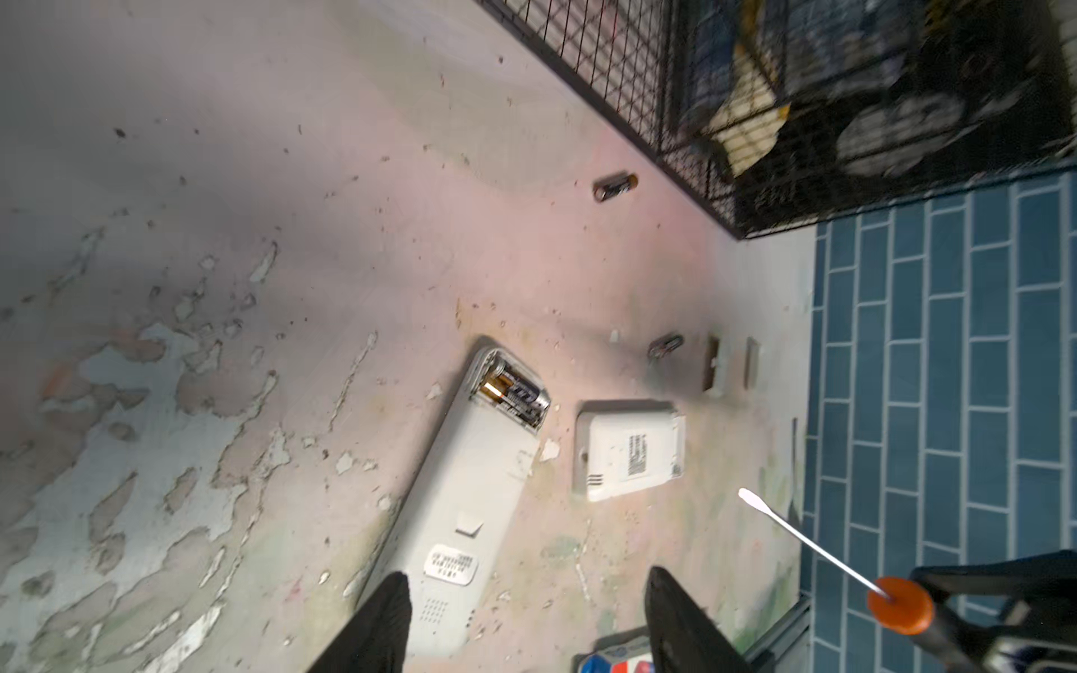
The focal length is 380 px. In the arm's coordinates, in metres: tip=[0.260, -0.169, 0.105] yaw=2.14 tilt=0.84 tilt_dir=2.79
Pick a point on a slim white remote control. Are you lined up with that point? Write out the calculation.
Slim white remote control: at (466, 496)
Spot straight below the gripper: (371, 492)
Offset right in the picture ~ 0.038 m
Offset up in the picture ~ -0.005 m
Picture right, in the arm's axes = (cos(yaw), sin(yaw)) = (cos(2.14), sin(2.14)) = (-0.539, 0.842)
Picture up, in the arm's axes = (-sin(yaw), cos(yaw)) = (-0.842, -0.539)
Move = offset right * picture right + offset up * picture up = 0.038 * (-0.539, 0.842) + (-0.005) * (-0.842, -0.539) = (-0.016, 0.035) m
Goal = tip + move = (0.260, -0.169) + (-0.016, 0.035) = (0.244, -0.134) m
Distance to move = sqrt((-0.016)**2 + 0.035**2) = 0.038 m
Lined up (within 0.02 m)? 0.038 >= 0.02, so no
